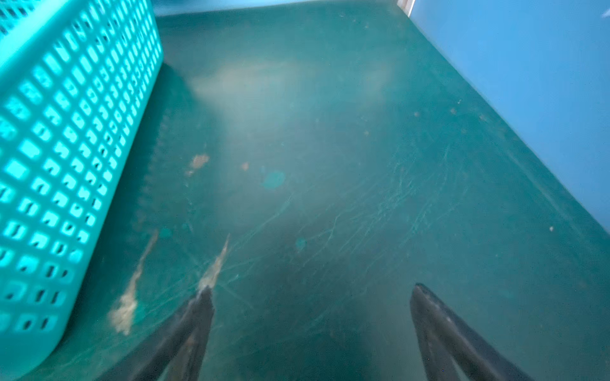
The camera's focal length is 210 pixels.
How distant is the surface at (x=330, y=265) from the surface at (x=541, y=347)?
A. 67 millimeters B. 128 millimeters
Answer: B
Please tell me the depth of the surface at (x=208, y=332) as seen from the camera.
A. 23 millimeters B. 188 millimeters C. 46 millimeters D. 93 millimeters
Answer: D
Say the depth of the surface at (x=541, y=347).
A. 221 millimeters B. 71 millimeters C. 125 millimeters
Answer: C
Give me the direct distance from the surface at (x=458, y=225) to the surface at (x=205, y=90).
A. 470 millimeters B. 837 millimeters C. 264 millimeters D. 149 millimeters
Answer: C
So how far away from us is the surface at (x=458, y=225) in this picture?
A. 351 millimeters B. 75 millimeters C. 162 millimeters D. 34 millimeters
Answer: C
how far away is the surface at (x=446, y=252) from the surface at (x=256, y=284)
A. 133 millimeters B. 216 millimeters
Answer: A
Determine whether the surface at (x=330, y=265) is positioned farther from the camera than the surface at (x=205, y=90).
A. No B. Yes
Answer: A
